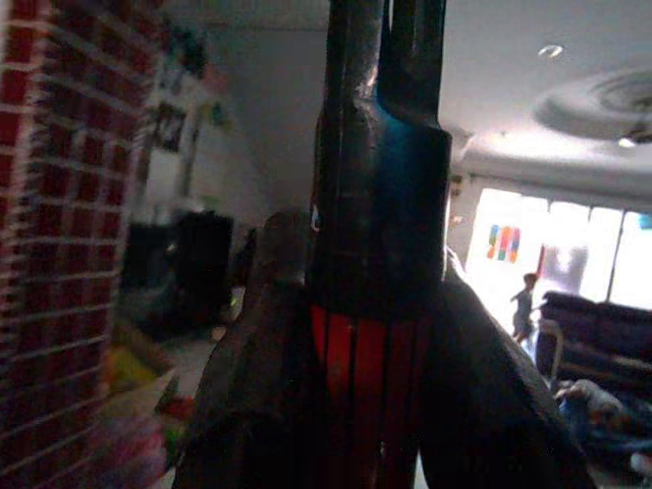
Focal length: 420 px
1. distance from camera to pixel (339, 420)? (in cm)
It's roughly 6.6 cm from the lens.
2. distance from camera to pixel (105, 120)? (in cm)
It's roughly 55.6 cm from the lens.
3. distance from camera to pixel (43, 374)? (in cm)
It's roughly 50.8 cm from the lens.
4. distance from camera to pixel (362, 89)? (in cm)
It's roughly 6.1 cm from the lens.
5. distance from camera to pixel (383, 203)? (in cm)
It's roughly 6.1 cm from the lens.
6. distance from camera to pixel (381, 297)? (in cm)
It's roughly 6.3 cm from the lens.
